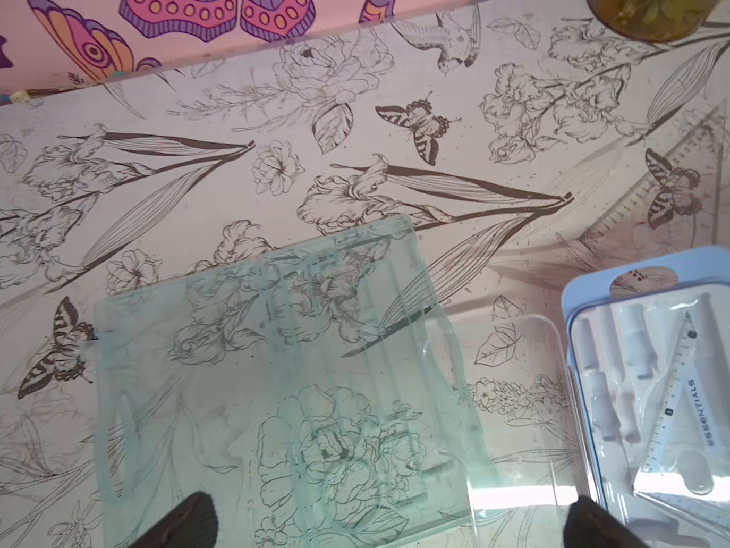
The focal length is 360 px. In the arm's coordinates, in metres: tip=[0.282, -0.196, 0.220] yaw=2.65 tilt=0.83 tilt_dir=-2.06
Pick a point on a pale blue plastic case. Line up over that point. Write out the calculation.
Pale blue plastic case: pixel (707, 264)
Where the gripper would land: (393, 474)
Error right in the picture ≈ 0.207 m
Error up in the picture ≈ 0.123 m
Picture right, in the arm's axes = (cos(yaw), sin(yaw)) = (cos(2.65), sin(2.65)) = (-0.882, 0.472)
Picture up, in the arm's axes = (-sin(yaw), cos(yaw)) = (-0.472, -0.882)
Move = error right × picture right + error up × picture up = 0.207 × (-0.882, 0.472) + 0.123 × (-0.472, -0.882) = (-0.241, -0.011) m
Goal = tip + move = (0.282, -0.196) + (-0.241, -0.011) = (0.041, -0.207) m
Length of the move = √((-0.241)² + (-0.011)²) = 0.241 m
Already lined up (within 0.02 m)? 0.241 ≥ 0.02, so no
